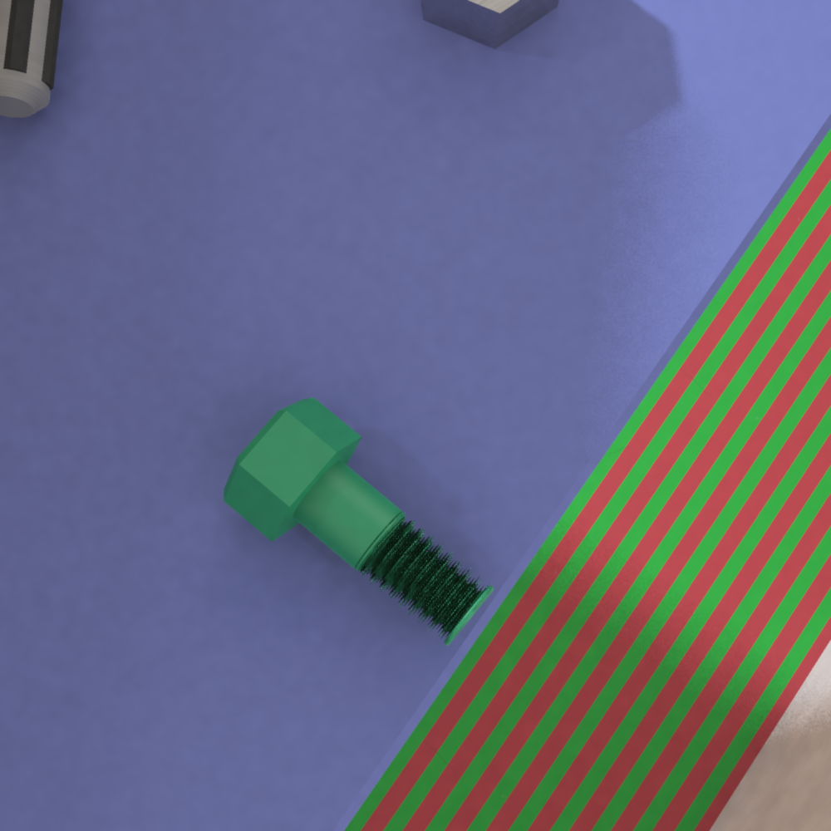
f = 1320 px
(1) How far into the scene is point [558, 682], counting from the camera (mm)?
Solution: 912 millimetres.
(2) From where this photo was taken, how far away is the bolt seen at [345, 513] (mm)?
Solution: 266 millimetres.
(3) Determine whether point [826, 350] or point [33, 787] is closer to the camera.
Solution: Point [33, 787].
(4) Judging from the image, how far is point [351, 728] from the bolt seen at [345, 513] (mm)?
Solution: 47 millimetres.
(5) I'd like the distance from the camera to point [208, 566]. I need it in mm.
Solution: 284 millimetres.
